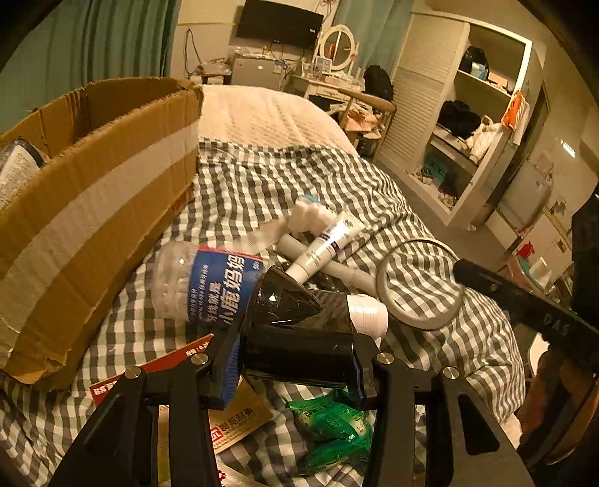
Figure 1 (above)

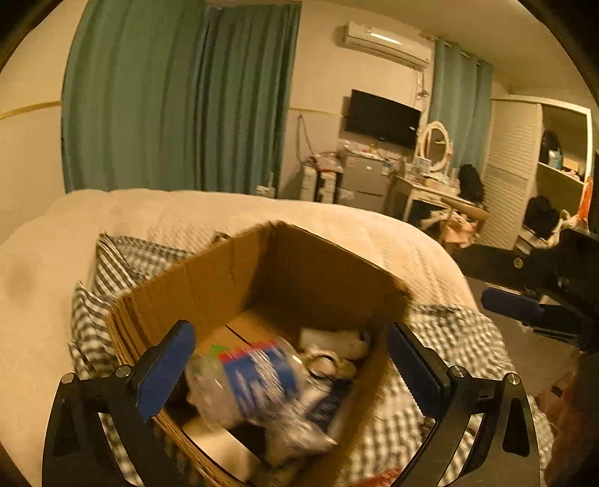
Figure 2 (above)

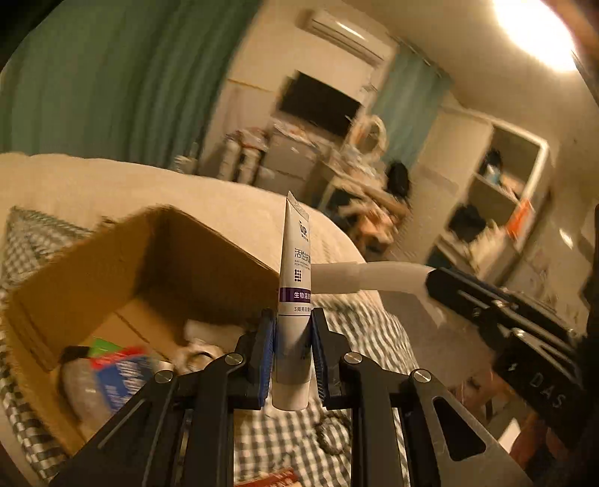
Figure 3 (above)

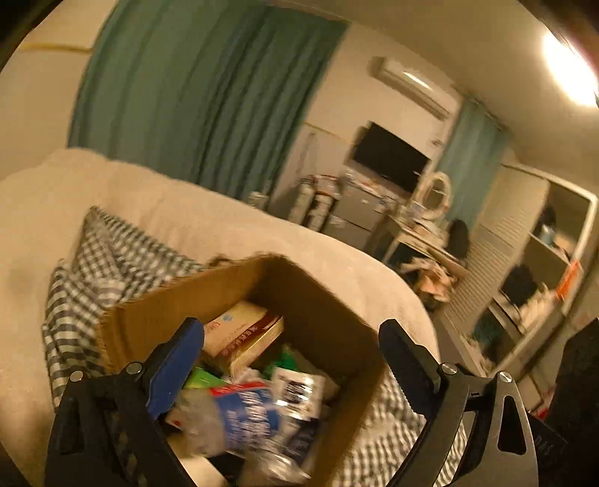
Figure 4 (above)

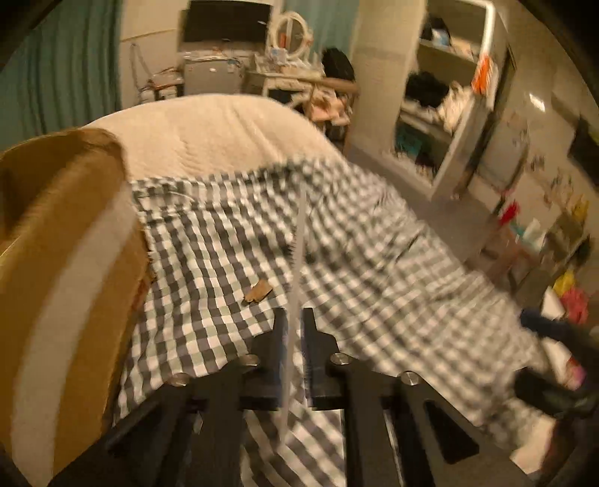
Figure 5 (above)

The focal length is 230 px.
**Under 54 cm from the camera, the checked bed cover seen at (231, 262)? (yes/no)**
yes

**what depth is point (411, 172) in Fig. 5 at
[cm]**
approx. 184.5 cm

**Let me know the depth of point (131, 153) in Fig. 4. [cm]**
approx. 104.8 cm

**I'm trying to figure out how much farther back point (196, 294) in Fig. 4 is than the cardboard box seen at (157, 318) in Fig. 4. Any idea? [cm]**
approx. 3.7 cm

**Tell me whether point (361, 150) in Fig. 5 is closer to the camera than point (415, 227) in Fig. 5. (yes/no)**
no

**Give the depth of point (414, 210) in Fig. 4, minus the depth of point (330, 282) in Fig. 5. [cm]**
180.6 cm

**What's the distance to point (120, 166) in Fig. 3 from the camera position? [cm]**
approx. 47.0 cm

